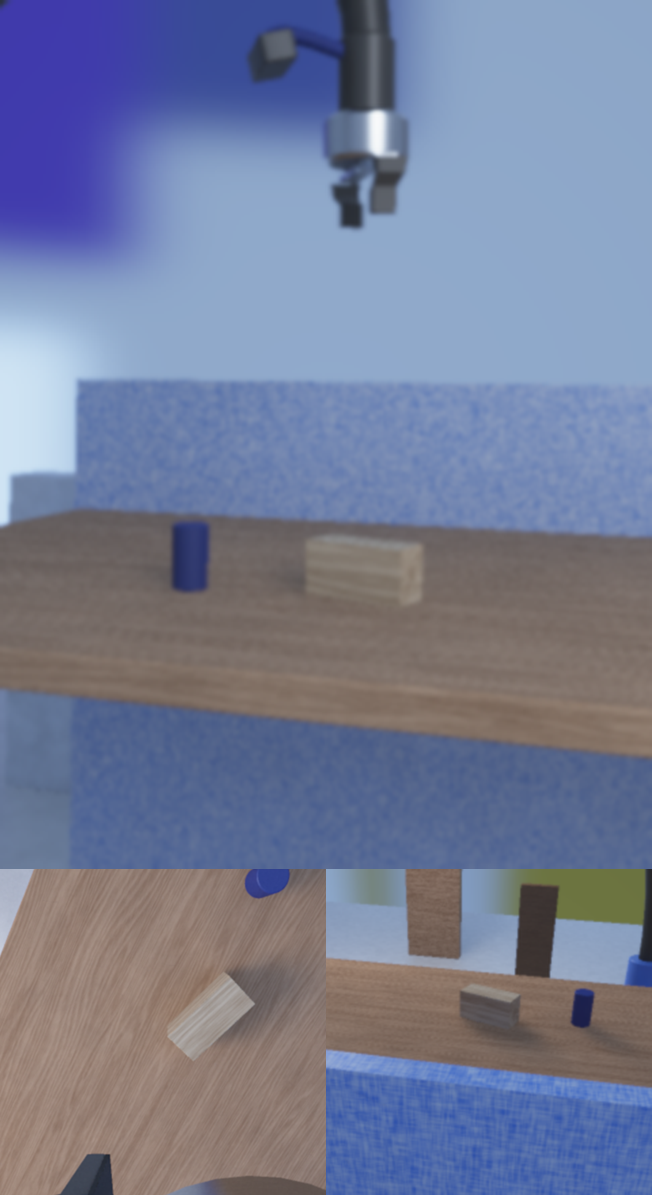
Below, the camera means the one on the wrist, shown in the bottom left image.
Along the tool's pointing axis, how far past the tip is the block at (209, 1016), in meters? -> Approximately 0.294 m.
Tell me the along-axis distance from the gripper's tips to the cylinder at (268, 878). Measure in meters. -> Approximately 0.281 m.
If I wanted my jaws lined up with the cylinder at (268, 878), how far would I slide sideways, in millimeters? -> Right by 64 mm.
